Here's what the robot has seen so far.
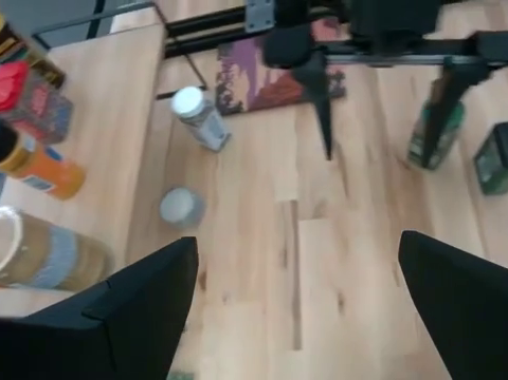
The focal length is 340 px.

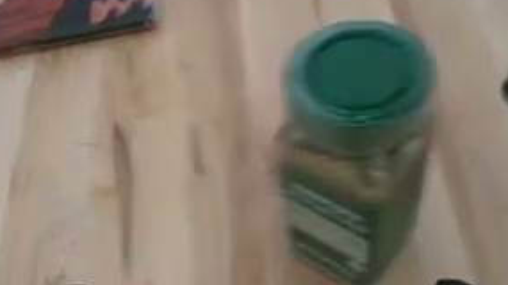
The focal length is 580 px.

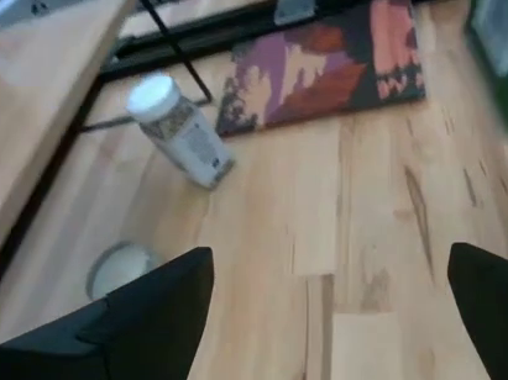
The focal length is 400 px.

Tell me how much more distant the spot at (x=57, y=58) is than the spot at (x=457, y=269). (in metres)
0.248 m.
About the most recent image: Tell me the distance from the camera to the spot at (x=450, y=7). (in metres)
Roughly 0.411 m.
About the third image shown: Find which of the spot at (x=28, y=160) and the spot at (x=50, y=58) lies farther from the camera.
I think the spot at (x=50, y=58).
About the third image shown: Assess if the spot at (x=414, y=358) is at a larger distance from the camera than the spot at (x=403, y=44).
No
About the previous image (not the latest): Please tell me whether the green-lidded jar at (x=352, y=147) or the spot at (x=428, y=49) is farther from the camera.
The spot at (x=428, y=49) is farther.
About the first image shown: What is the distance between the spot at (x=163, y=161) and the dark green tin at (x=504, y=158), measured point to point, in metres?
Somewhere around 0.477 m.
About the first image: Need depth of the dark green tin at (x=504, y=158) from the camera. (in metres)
Estimated at 0.354 m.
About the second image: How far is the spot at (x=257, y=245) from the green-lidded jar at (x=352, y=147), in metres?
~0.098 m
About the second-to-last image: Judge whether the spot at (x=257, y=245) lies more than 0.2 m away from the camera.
Yes
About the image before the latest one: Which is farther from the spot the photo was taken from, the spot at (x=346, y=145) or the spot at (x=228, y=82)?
The spot at (x=228, y=82) lies farther out.
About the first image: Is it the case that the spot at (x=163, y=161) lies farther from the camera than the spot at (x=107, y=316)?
Yes
